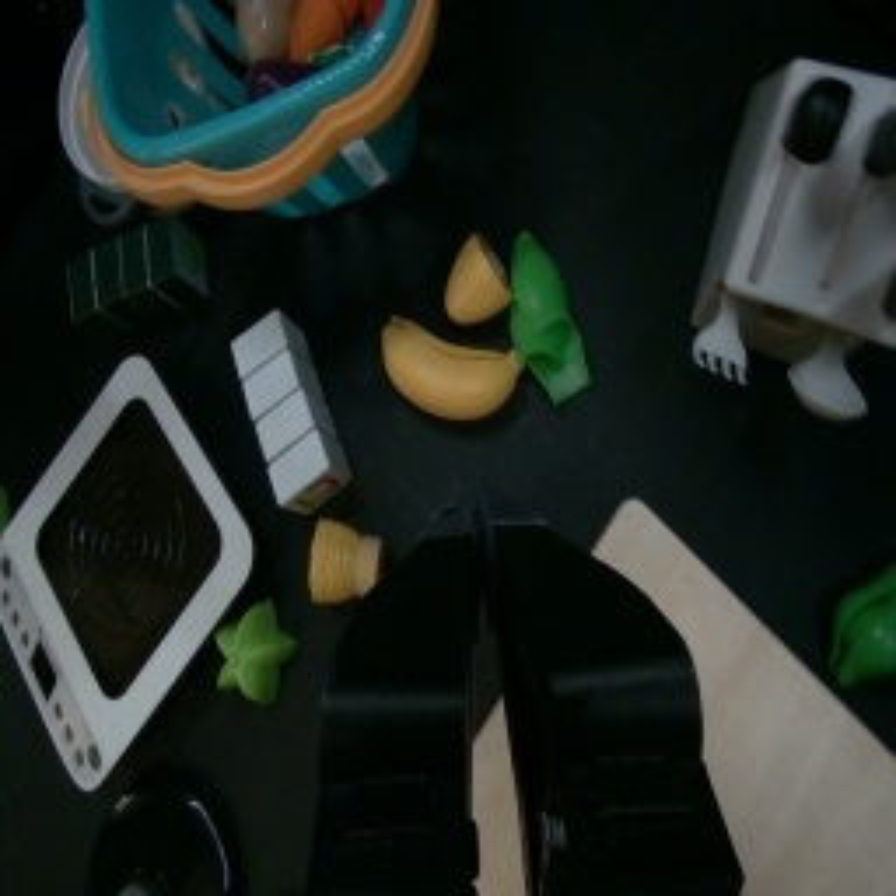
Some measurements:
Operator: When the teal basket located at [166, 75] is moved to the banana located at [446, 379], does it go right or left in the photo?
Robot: right
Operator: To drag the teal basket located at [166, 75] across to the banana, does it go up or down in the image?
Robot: down
